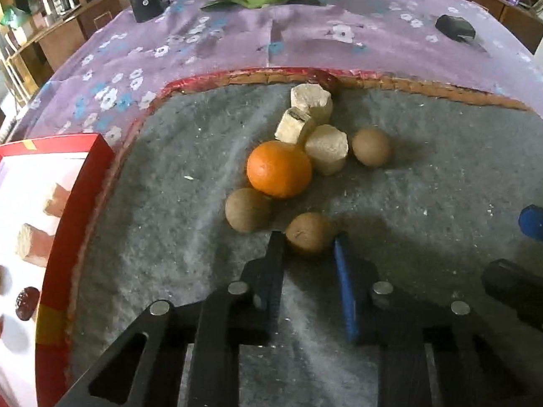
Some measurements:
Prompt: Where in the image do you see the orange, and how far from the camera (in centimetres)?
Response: (279, 168), 12.2 centimetres

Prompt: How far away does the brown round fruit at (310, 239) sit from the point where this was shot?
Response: The brown round fruit at (310, 239) has a depth from the camera of 11.2 centimetres.

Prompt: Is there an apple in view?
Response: No.

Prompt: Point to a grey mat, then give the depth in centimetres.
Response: (437, 190), 14.6 centimetres

